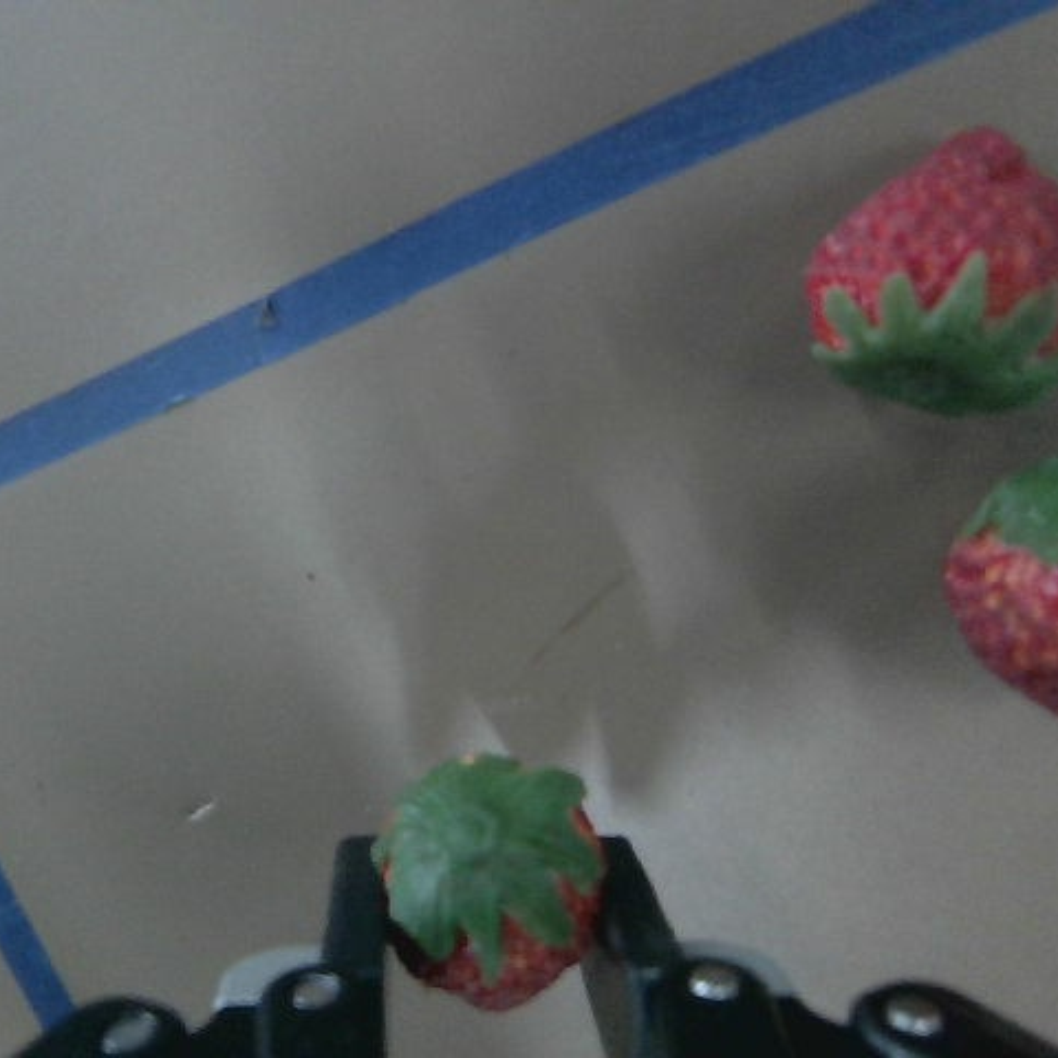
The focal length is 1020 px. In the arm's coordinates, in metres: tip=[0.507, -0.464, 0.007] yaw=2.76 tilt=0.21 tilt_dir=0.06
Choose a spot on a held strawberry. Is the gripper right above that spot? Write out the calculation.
Held strawberry: pixel (486, 882)
Where the gripper would land: (484, 901)
Gap right in the image ≈ 0.004 m
Gap up in the image ≈ 0.020 m
Image right, in the arm's axes = (cos(yaw), sin(yaw)) = (cos(2.76), sin(2.76)) = (-0.928, 0.372)
Image up, in the arm's axes = (-sin(yaw), cos(yaw)) = (-0.372, -0.928)
Move = gap right × image right + gap up × image up = 0.004 × (-0.928, 0.372) + 0.020 × (-0.372, -0.928) = (-0.011, -0.017) m
Target = tip + move = (0.507, -0.464) + (-0.011, -0.017) = (0.496, -0.481) m
Length of the move = √((-0.011)² + (-0.017)²) = 0.02025 m
Lined up (within 0.02 m)? 0.02025 ≥ 0.02, so no
